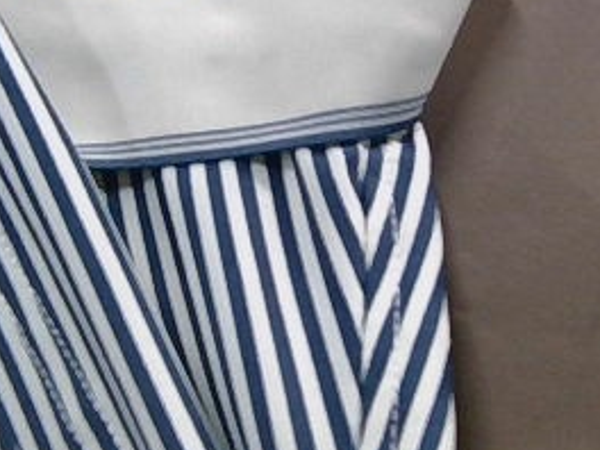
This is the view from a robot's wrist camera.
Can you measure point (360, 357) to point (71, 410)? Report lengths in cm.

5.9 centimeters.

How far from point (12, 294) is point (21, 410)? Report lengths in cm.

2.4 centimeters.

Estimate the distance from the camera to point (71, 205). Report lengths in cm.

21.1 centimeters.

depth from camera for point (21, 410)
Report lengths in cm.

21.5 centimeters.

I want to know how far point (360, 357) is from the camera. Report lengths in cm.

20.3 centimeters.

